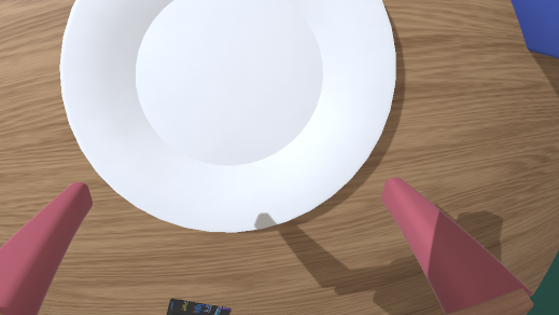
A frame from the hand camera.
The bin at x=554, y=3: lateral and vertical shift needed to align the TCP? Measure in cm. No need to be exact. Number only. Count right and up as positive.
(21, 9)
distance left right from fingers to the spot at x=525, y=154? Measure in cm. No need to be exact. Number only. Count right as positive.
27
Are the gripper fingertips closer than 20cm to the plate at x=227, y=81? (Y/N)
Y
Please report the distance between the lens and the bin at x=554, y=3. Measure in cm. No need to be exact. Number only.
13
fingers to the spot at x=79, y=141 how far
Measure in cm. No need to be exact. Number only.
11
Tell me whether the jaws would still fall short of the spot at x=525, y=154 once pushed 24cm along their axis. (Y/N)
N
